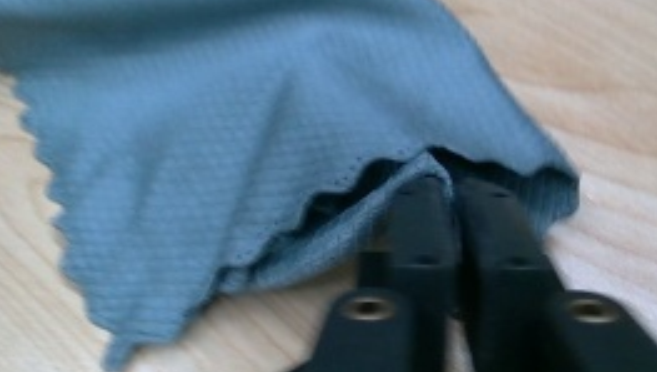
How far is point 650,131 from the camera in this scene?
0.466ft

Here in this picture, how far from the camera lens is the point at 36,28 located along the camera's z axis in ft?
0.518

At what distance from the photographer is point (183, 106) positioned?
13.4 centimetres

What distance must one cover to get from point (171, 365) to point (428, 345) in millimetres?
63

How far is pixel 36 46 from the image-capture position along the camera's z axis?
16.3 centimetres

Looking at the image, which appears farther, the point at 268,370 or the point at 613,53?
the point at 613,53

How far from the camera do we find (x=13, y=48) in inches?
6.49

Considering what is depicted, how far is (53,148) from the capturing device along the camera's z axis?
149 mm

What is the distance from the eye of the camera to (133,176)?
0.128m

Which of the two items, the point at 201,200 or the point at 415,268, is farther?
the point at 201,200

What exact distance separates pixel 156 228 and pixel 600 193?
0.107 m

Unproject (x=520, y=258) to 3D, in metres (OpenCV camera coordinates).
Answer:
(0.028, 0.010, 0.075)

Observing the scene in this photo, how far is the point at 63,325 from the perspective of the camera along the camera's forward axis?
0.430ft

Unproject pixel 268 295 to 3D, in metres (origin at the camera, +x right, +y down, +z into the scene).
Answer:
(-0.012, 0.023, 0.115)

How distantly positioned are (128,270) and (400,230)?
5.9 centimetres

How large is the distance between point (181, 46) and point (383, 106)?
0.218ft

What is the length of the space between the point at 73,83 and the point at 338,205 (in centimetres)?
9.4

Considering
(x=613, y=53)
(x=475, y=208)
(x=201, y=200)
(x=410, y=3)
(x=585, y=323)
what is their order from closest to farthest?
1. (x=585, y=323)
2. (x=475, y=208)
3. (x=201, y=200)
4. (x=410, y=3)
5. (x=613, y=53)

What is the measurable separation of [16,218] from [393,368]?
0.408ft

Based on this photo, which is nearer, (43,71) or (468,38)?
(468,38)

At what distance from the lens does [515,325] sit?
7.3 centimetres

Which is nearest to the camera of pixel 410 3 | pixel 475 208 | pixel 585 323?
pixel 585 323

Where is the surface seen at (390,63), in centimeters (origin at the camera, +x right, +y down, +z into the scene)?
(1.5, -2.9, 12.7)
